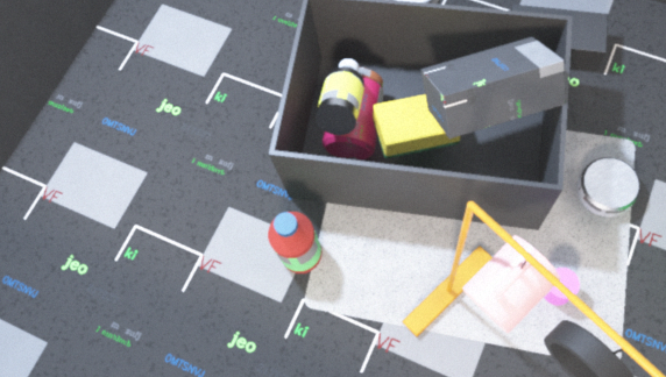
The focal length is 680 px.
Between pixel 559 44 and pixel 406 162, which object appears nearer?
pixel 559 44

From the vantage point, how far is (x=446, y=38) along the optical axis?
1.020 metres

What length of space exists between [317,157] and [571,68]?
476mm

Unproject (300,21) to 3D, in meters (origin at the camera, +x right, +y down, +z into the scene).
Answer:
(-0.045, -0.239, 0.967)

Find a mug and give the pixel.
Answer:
(504, 293)

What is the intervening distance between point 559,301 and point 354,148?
0.365m

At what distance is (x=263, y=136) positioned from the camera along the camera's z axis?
3.605ft

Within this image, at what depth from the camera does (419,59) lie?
1089mm

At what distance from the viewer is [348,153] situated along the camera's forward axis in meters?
1.032

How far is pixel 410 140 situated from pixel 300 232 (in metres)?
0.203

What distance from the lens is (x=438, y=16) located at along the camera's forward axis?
0.972m

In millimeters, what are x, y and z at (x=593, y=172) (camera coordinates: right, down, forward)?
(383, -23, 982)

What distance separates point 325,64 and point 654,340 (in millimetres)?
654

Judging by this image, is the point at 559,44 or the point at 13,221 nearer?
the point at 559,44

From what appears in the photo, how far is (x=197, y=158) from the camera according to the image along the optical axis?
3.598ft

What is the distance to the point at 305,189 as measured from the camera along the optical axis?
100.2cm

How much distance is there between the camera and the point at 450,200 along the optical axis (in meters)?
0.943
